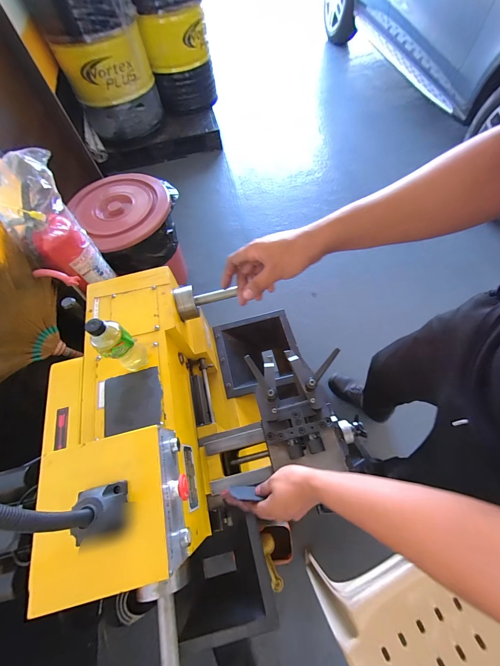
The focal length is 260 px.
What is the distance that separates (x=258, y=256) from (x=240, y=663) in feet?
4.29

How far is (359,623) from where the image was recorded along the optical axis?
0.59 m

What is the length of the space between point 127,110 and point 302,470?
8.712 feet

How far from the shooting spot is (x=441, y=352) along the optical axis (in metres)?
0.55

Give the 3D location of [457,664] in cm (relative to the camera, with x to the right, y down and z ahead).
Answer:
(45.4, 72.6, 57.9)

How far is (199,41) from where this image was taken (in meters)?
1.98

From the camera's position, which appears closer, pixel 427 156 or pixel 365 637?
pixel 365 637

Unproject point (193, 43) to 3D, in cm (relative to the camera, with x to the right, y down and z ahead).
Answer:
(-42.7, -217.8, 199.0)

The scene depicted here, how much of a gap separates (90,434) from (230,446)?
0.29 m

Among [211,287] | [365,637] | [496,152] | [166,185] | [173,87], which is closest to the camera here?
[496,152]

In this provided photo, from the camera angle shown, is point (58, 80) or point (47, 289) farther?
point (58, 80)

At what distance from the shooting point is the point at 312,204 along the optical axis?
70.87 inches

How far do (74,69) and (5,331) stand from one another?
6.935ft

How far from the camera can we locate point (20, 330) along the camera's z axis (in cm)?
84.2

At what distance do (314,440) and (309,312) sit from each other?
0.90 m

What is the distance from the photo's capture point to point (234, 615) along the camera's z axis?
2.265 ft

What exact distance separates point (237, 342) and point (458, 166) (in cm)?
87.3

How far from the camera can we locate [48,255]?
83.8cm

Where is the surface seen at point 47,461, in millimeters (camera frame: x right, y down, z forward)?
(-322, 204, 420)

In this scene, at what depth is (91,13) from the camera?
1.64m

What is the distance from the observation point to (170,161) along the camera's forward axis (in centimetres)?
225.2

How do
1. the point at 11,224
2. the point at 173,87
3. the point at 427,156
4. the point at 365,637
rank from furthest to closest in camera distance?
the point at 173,87
the point at 427,156
the point at 11,224
the point at 365,637
